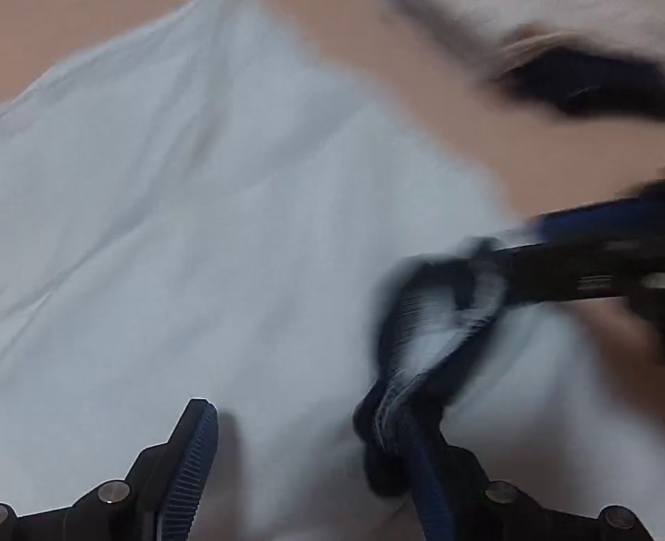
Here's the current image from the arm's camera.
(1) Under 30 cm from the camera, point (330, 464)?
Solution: Yes.
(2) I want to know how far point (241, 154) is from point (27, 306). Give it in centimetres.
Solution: They're about 11.5 cm apart.
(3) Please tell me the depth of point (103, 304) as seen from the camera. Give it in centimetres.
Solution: Close to 14.3 cm.
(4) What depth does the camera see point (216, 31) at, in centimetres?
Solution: 23.9 cm, roughly.
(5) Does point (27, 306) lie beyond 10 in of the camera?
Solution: No.
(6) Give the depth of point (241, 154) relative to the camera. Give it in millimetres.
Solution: It's roughly 186 mm from the lens.
